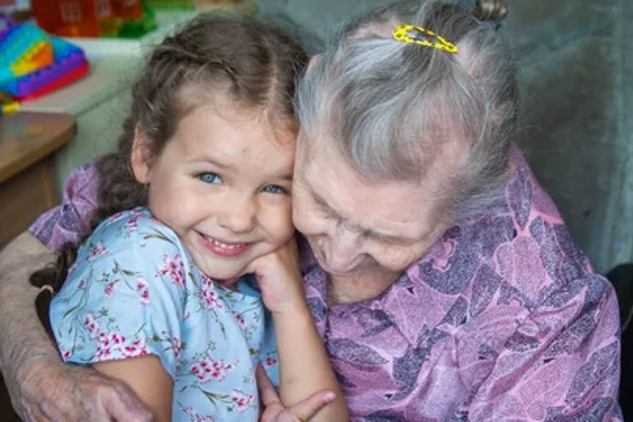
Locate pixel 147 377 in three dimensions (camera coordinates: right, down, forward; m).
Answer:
(-0.20, 0.20, 1.31)

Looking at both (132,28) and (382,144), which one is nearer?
(382,144)

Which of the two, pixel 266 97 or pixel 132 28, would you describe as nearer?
pixel 266 97

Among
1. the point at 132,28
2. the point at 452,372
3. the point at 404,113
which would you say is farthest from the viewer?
the point at 132,28

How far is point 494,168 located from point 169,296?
44 cm

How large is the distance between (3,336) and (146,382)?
1.07 ft

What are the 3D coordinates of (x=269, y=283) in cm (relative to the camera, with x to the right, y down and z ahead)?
(-7, 10, 152)

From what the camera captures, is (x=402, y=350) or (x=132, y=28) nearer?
(x=402, y=350)

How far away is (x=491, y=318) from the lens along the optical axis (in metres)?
1.44

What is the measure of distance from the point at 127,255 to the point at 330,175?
0.28 m

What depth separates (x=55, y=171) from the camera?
213 cm

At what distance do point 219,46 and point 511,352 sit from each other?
0.56m

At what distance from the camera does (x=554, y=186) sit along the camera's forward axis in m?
1.79

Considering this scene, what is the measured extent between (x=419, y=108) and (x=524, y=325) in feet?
1.12

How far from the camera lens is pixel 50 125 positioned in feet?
6.87

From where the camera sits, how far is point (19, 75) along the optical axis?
87.7 inches

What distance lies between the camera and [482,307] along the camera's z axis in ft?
4.76

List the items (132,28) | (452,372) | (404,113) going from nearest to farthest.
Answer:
(404,113), (452,372), (132,28)

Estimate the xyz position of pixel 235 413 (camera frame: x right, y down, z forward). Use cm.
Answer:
(-11, 28, 151)

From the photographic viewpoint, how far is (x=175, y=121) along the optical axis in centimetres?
145

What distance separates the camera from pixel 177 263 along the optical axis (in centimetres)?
141

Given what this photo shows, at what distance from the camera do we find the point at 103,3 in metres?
2.61

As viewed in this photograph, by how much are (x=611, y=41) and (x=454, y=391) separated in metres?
0.60
